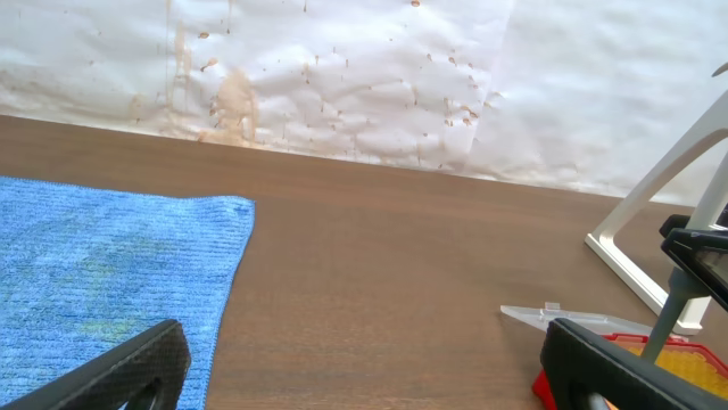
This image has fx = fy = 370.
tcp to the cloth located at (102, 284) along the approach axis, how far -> 16.1 centimetres
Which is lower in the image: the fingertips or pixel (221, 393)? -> Pixel (221, 393)
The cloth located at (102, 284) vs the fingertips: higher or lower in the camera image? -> Higher
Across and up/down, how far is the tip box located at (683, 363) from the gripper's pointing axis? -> Right by 23.2 centimetres, down by 14.9 centimetres
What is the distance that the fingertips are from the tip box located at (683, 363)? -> 30.7 centimetres
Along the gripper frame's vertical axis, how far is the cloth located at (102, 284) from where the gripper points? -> Down by 12.2 centimetres
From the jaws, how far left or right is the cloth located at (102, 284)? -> Left by 22.4 centimetres
